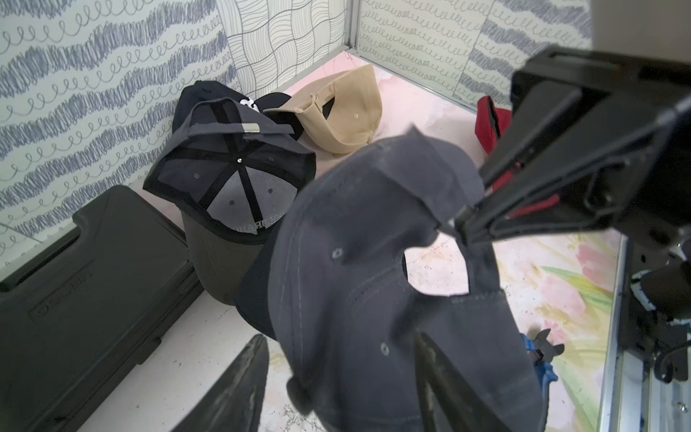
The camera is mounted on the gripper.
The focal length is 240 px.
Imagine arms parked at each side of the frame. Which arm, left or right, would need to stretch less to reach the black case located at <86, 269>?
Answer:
left
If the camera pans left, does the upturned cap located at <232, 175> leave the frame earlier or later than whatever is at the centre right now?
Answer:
later
